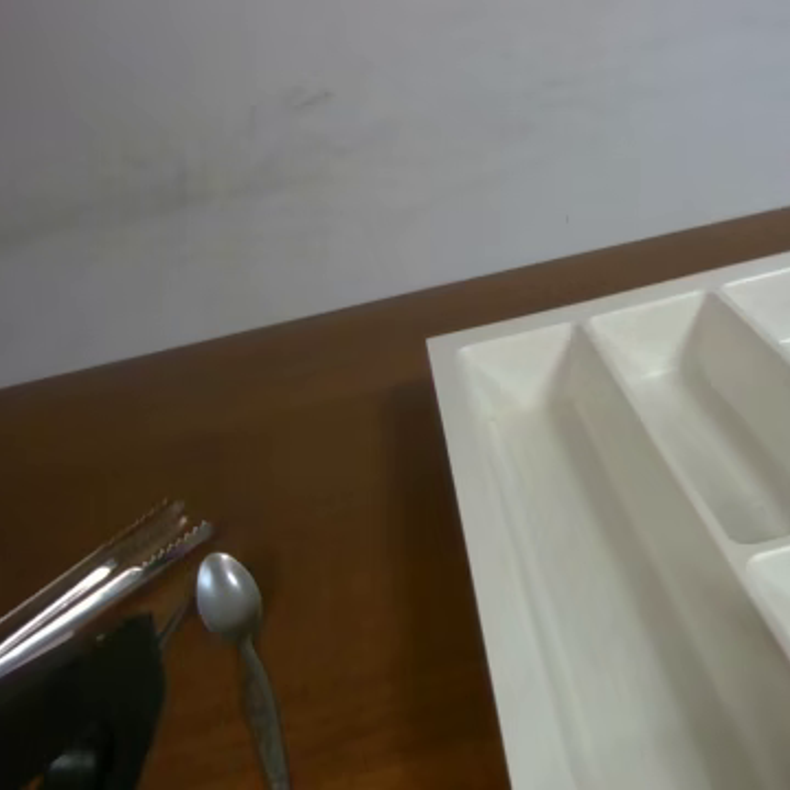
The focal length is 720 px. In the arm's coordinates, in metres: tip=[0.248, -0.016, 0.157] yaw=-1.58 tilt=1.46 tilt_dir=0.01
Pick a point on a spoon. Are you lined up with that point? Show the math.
Spoon: pixel (229, 595)
Going straight down, the gripper lands: below the picture
Error right in the picture ≈ -0.150 m
Error up in the picture ≈ 0.161 m
Picture right, in the arm's axes = (cos(yaw), sin(yaw)) = (cos(-1.58), sin(-1.58)) = (-0.009, -1.000)
Picture up, in the arm's axes = (-sin(yaw), cos(yaw)) = (1.000, -0.009)
Move = error right × picture right + error up × picture up = -0.150 × (-0.009, -1.000) + 0.161 × (1.000, -0.009) = (0.162, 0.149) m
Target = tip + move = (0.248, -0.016) + (0.162, 0.149) = (0.410, 0.133) m
Length of the move = √(0.162² + 0.149²) = 0.220 m
Lined up (within 0.02 m)? 0.220 ≥ 0.02, so no
